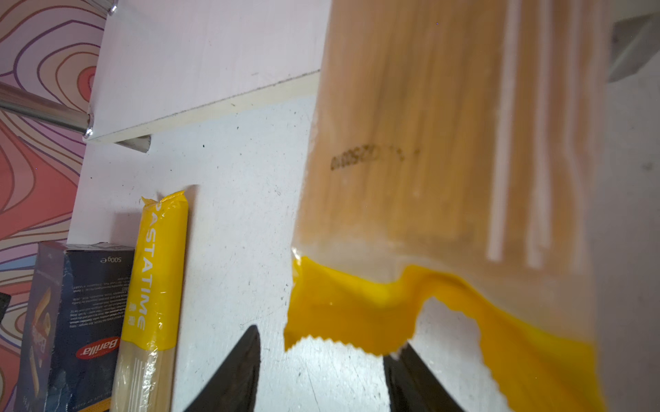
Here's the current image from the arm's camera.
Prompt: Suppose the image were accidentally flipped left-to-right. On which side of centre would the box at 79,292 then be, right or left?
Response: right

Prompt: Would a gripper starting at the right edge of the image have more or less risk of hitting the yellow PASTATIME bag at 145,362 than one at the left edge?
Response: less

